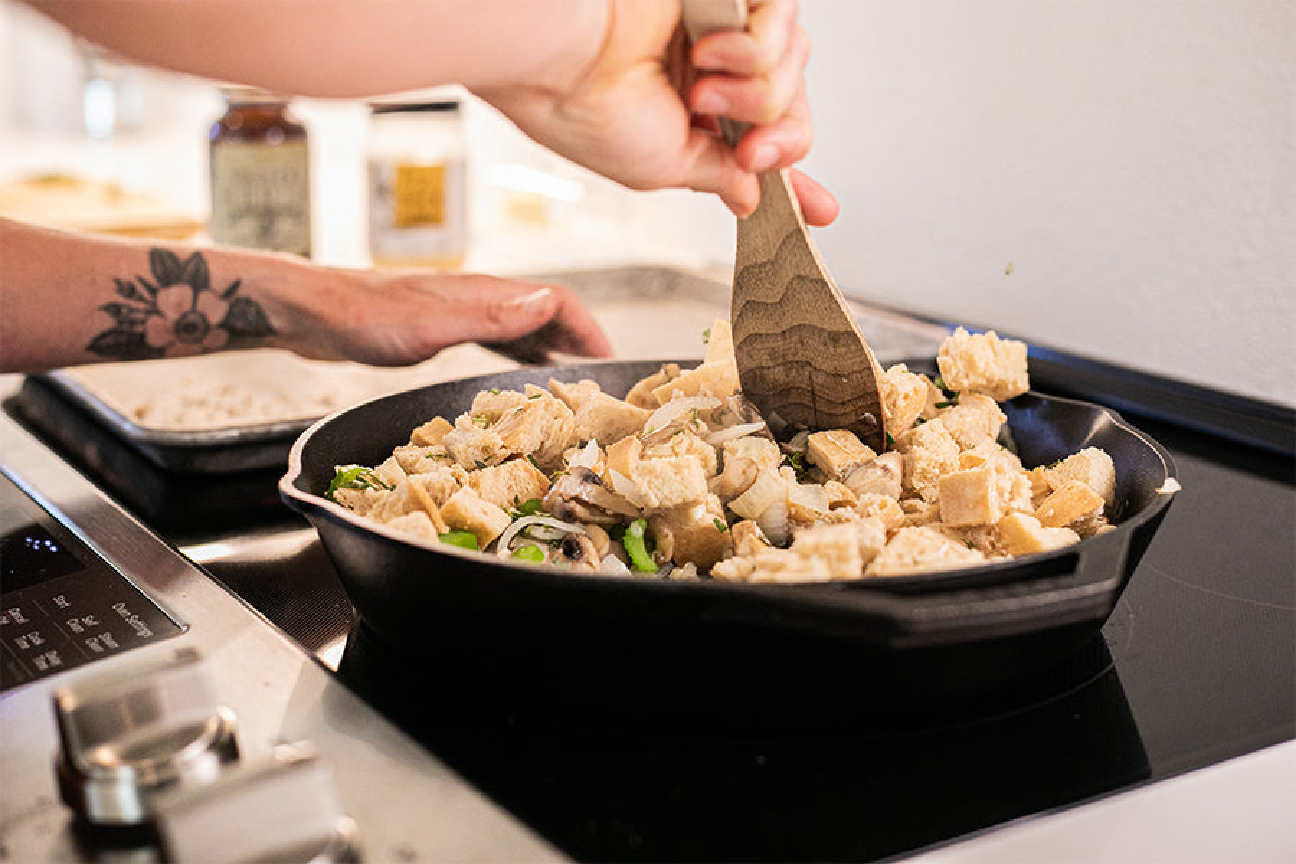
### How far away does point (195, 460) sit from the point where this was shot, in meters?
0.868

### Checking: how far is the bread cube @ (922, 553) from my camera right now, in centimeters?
62.2

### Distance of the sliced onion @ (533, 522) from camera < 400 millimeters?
no

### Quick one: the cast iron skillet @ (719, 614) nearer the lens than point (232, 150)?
yes

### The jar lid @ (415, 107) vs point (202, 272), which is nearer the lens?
point (202, 272)

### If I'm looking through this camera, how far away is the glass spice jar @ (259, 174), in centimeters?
130.5

